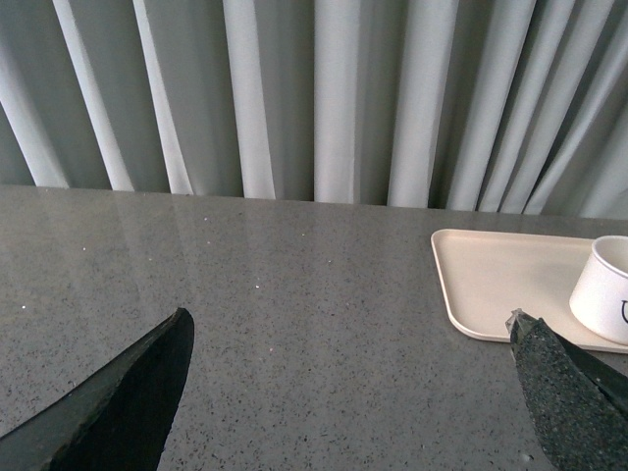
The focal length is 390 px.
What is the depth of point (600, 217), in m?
0.661
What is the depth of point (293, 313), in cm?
44.7
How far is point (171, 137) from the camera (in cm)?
64.2
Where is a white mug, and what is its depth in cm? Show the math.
Location: (599, 301)
Opposite edges: (598, 238), (598, 334)
Size in the image = 334 - 238 = 96 px
Real size ≈ 10.5 cm
Distance = focal length · real size / size in the image = 390 · 10.5 / 96 = 42.7 cm
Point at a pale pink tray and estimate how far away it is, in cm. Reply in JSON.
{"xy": [494, 274], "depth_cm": 51.8}
